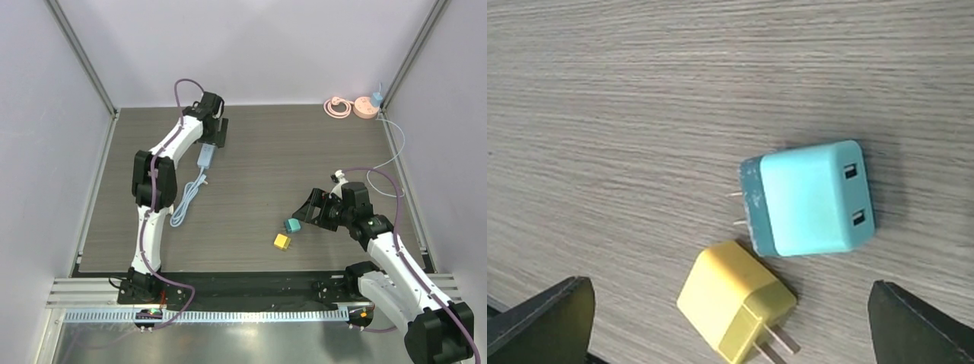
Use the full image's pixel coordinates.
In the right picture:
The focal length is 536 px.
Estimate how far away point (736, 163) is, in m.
0.251
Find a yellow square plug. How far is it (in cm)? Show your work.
Pixel: (734, 301)
Opposite edges: (708, 344), (777, 276)
Size in pixels = sqrt((777 - 708)^2 + (344 - 276)^2) = 97 px
Real size: about 4.6 cm
Distance from the camera = focal length * real size / size in pixels = 536 * 4.6 / 97 = 25.4 cm
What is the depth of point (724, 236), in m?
0.266
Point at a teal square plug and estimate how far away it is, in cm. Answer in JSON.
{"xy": [812, 202], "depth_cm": 19.8}
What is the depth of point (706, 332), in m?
0.250
